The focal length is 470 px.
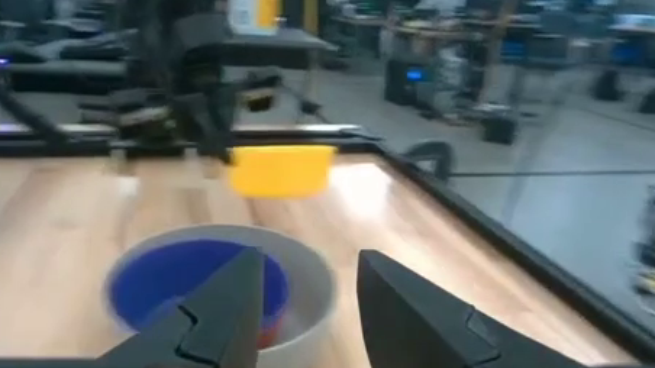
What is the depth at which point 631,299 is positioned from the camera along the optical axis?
2.22 metres

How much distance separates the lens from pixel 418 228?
1.864 ft

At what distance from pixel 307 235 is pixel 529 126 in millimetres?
4623

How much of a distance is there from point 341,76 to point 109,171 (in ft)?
18.12

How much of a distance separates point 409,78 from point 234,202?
14.889ft

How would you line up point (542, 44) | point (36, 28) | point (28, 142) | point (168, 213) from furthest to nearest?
point (542, 44)
point (36, 28)
point (28, 142)
point (168, 213)

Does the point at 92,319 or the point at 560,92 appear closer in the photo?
the point at 92,319

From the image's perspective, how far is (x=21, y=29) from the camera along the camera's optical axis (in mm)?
3635

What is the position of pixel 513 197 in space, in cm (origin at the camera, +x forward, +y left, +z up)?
(325.4, -122.2, -9.2)

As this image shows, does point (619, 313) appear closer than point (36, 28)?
Yes

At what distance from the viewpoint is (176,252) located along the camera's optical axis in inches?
14.20

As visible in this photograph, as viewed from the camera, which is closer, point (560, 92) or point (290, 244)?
point (290, 244)

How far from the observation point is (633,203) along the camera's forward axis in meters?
3.37

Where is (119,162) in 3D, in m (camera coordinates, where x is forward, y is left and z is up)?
(0.661, 0.307, 0.031)

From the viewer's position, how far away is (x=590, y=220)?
119.21 inches

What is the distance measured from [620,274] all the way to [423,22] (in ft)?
10.47

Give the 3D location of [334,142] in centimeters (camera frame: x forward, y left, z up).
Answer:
(81.4, -0.9, 7.1)

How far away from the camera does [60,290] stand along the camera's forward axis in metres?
0.37

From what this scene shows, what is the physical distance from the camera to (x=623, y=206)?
3.32 meters

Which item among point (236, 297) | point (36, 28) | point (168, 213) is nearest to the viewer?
point (236, 297)

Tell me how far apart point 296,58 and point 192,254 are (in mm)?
814

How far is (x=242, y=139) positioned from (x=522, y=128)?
431.1 centimetres

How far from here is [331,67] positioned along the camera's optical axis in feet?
18.83
